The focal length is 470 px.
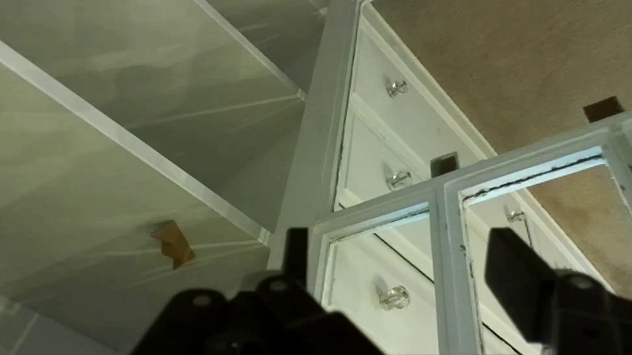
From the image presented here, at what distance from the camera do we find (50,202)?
525 millimetres

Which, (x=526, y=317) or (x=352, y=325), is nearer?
(x=352, y=325)

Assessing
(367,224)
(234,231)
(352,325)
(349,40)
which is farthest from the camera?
(349,40)

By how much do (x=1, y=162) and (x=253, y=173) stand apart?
1.308ft

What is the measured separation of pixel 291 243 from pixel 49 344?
2.337 ft

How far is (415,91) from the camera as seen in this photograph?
1004 mm

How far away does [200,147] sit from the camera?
0.846 m

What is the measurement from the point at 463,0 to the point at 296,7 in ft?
1.153

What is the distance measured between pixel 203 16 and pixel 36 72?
0.988ft

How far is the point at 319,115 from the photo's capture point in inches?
25.23

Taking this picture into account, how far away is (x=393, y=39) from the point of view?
3.431 ft

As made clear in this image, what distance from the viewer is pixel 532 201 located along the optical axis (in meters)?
1.207

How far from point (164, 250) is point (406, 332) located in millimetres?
302

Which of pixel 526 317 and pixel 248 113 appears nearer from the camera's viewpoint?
pixel 526 317

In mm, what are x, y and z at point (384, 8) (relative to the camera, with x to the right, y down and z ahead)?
(148, -365, 1031)

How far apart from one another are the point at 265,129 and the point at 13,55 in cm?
43.4

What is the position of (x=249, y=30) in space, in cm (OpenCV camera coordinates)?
(-13.6, -30.4, 98.3)

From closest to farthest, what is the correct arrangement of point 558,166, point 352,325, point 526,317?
1. point 352,325
2. point 526,317
3. point 558,166

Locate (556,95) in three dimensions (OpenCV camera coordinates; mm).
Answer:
(561, -190, 1113)

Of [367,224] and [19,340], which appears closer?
[367,224]

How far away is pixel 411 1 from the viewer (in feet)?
3.329

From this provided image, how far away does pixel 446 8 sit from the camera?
101.5cm

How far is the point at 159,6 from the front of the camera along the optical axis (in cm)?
66.4
